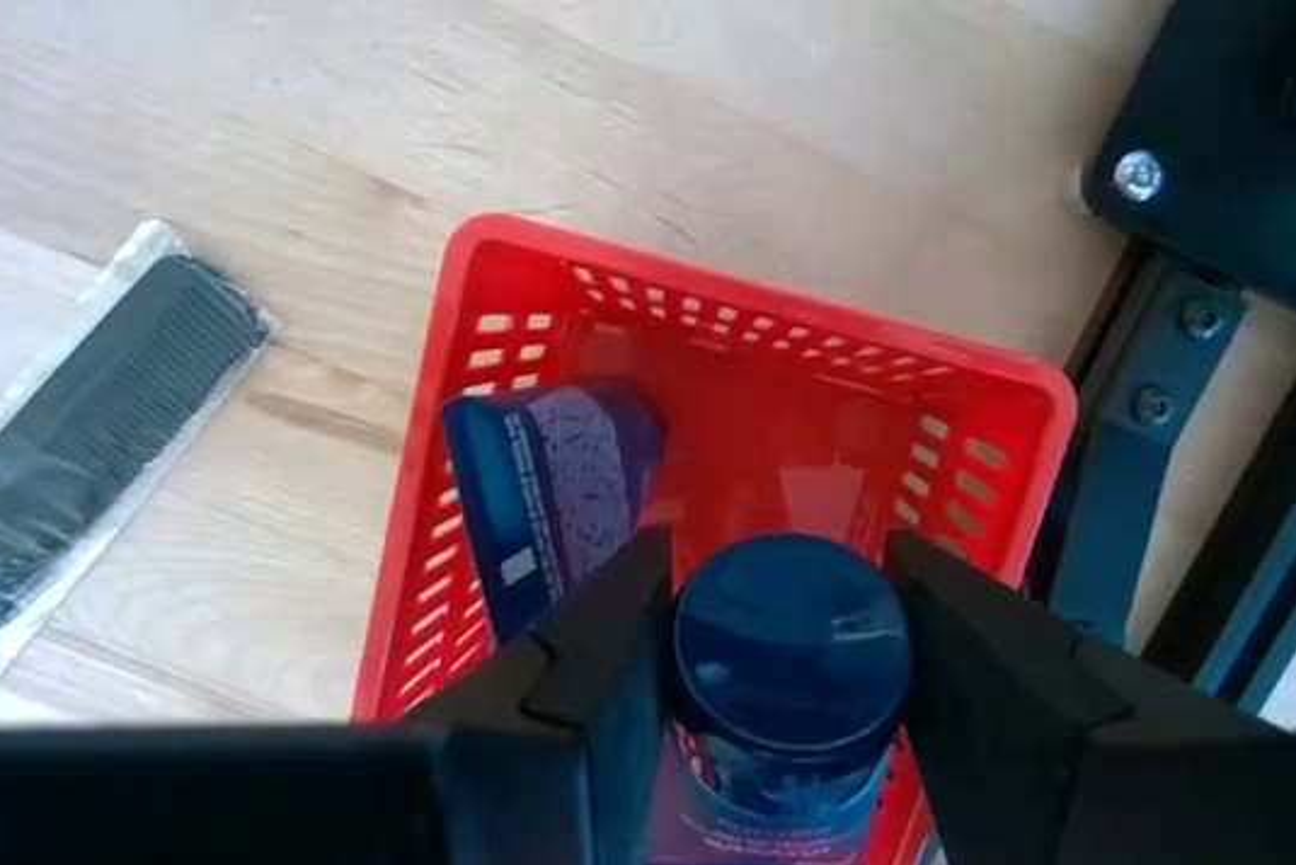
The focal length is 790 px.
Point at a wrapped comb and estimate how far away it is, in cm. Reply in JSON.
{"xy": [85, 449], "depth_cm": 19.8}
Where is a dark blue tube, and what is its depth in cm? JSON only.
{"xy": [788, 725], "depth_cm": 8.4}
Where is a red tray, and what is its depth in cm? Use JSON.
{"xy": [1006, 461], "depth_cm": 15.0}
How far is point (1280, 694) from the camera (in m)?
0.210
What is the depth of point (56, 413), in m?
0.196
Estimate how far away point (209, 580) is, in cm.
20.5
